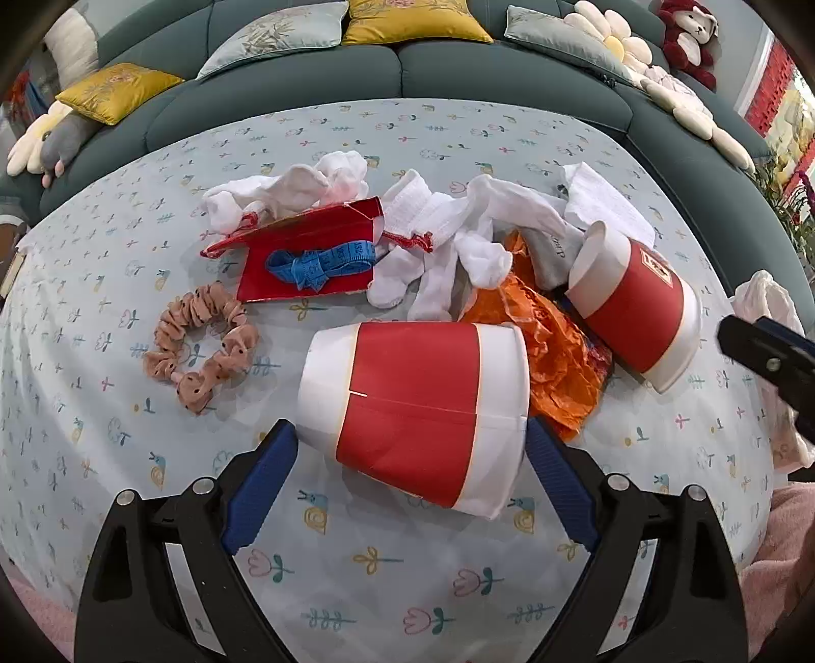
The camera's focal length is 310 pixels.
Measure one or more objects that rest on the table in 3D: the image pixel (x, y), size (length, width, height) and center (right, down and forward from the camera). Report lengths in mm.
brown scrunchie: [197, 308]; [74, 67, 17]; [-115, 8, 148] mm

